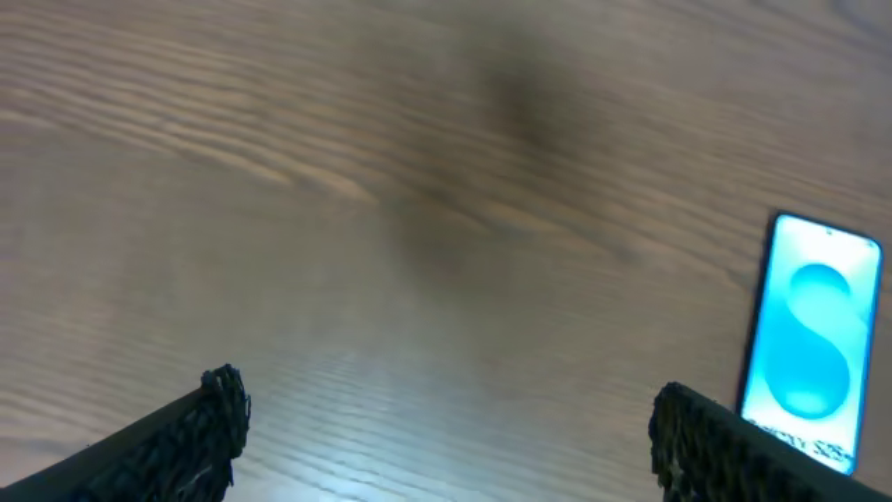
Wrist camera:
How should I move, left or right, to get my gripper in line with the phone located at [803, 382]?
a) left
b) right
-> b
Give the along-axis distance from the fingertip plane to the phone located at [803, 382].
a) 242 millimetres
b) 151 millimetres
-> b
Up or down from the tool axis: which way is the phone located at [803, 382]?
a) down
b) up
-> a
